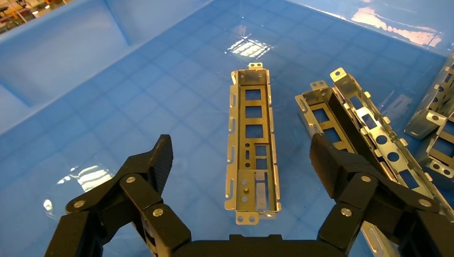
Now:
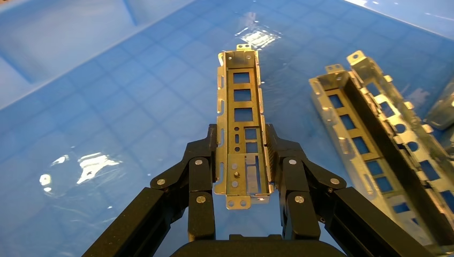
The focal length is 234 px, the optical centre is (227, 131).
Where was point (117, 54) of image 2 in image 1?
[112, 75]
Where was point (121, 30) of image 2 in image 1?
[115, 50]
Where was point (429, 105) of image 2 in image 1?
[408, 115]
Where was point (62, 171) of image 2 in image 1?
[63, 192]
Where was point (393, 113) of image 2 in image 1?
[375, 125]
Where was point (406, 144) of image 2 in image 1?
[385, 157]
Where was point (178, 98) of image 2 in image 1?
[172, 117]
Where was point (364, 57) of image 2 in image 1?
[345, 73]
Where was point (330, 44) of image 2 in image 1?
[315, 58]
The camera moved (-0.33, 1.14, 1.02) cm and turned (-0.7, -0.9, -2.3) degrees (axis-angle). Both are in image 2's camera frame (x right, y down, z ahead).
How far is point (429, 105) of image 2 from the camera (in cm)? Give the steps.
Match in image 1: (408, 115)
Lens distortion: small
Corrected for the turn = (408, 115) rotated by (0.7, 0.9, 2.3) degrees = (415, 119)
Disparity in x = 415 - 429 = -14 px
Pixels from centre = 415 - 227 = 188 px
Depth = (focal length * move right - pixels from centre * move ahead) / disparity = (234 * (-0.33) - 188 * 1.02) / (-14) = (-77.22 - 191.76) / (-14) = -268.98 / (-14) = 19.2 cm
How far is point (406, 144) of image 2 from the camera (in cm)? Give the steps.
Match in image 1: (385, 157)
Lens distortion: small
Corrected for the turn = (385, 157) rotated by (0.7, 0.9, 2.3) degrees = (389, 161)
Disparity in x = 389 - 406 = -17 px
Pixels from centre = 389 - 227 = 162 px
Depth = (focal length * move right - pixels from centre * move ahead) / disparity = (234 * (-0.33) - 162 * 1.02) / (-17) = (-77.22 - 165.24) / (-17) = -242.46 / (-17) = 14.3 cm
